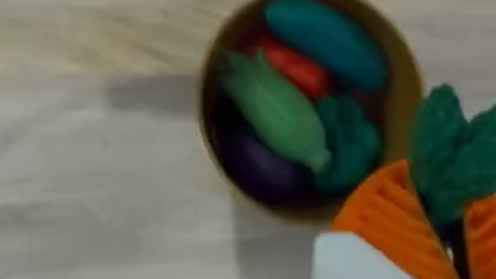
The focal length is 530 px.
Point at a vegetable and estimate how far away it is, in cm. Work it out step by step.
Position in the image: (310, 27)
Edge pixels: (272, 1), (388, 76)
Size in pixels = √((388 - 272)² + (76 - 1)²) = 138 px
True size ≈ 8.9 cm
Depth = focal length · true size / size in pixels = 530 · 8.9 / 138 = 34.2 cm
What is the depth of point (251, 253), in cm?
40.6
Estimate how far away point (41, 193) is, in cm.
38.5
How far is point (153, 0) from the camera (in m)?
0.411
